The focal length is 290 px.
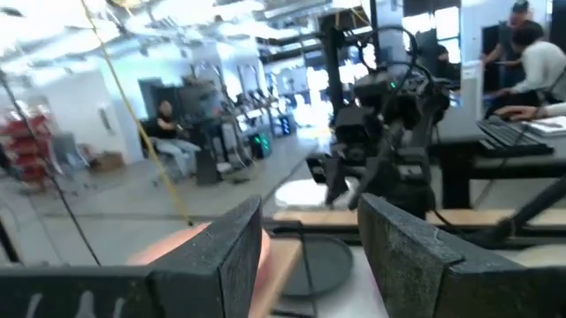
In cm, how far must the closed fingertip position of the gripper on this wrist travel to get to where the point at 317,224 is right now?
65.9

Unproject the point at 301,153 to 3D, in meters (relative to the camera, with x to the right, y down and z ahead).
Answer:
(0.253, -0.130, 4.603)

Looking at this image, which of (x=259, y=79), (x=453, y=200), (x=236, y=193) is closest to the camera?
(x=453, y=200)

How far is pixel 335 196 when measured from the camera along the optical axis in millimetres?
402

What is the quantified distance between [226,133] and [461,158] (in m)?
3.718

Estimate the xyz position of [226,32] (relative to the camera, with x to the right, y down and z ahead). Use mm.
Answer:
(-999, -2209, 4870)

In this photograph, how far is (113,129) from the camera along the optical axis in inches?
211.16

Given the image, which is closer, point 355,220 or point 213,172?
point 355,220

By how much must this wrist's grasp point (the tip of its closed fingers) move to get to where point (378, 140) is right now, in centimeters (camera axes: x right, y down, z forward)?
(12.1, -4.8, 29.4)

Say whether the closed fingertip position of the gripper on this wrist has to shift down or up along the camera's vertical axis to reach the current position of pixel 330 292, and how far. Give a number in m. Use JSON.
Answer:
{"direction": "down", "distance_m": 0.218}

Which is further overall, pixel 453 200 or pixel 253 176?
pixel 253 176

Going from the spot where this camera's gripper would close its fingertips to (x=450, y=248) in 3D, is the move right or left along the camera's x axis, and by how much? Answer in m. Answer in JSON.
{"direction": "right", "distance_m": 0.027}

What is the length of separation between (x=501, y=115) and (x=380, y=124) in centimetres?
112.5

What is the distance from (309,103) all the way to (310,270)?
4.564m

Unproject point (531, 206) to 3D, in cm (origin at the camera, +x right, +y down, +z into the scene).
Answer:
(45.5, 8.3, 52.4)

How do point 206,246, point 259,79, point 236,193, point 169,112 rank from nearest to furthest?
point 206,246 < point 236,193 < point 169,112 < point 259,79

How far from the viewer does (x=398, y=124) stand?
0.447 meters

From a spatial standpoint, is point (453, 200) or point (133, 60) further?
point (133, 60)

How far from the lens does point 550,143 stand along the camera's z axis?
821mm

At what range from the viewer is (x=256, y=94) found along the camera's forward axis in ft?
16.374

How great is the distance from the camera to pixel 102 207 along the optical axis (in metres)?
3.861

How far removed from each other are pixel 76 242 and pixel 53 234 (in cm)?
57.1

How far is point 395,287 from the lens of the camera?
0.077 metres

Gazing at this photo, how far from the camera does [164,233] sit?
273.9cm

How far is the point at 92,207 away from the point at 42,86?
8.603 feet

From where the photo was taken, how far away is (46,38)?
4428 mm

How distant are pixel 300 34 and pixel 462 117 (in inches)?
170.62
